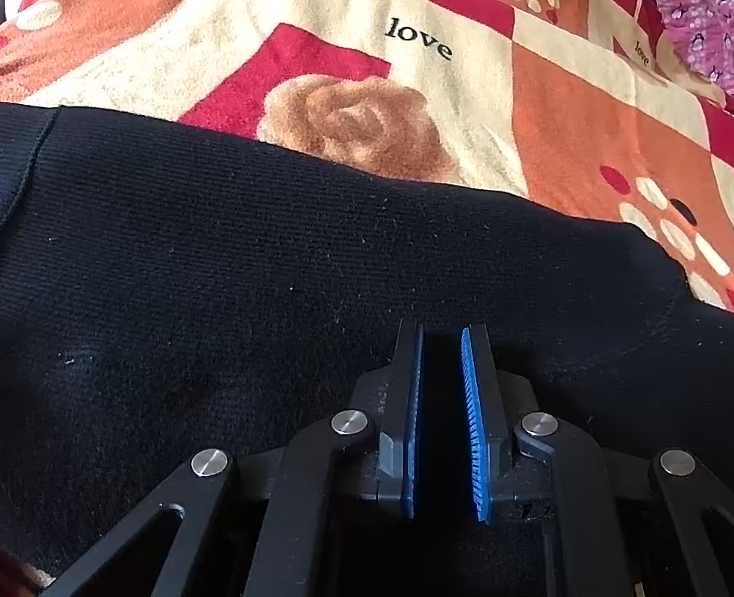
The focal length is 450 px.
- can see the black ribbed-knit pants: true
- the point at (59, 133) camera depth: 117 mm
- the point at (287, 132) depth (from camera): 199 mm
